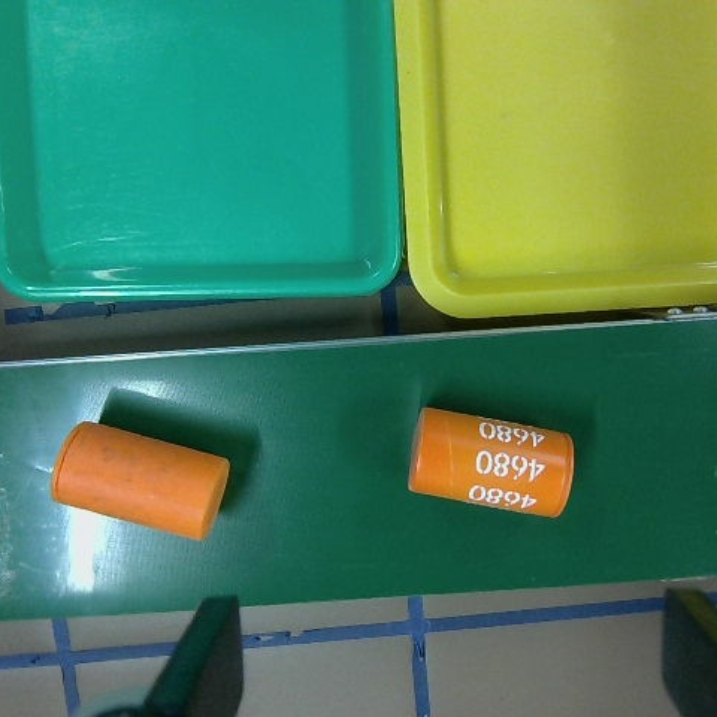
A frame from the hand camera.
tcp to the plain orange cylinder near x=112, y=471 along the approach axis, how far
Approx. 0.211 meters.

How should I move, left or right, to get my gripper in line with the plain orange cylinder near x=112, y=471?
Left!

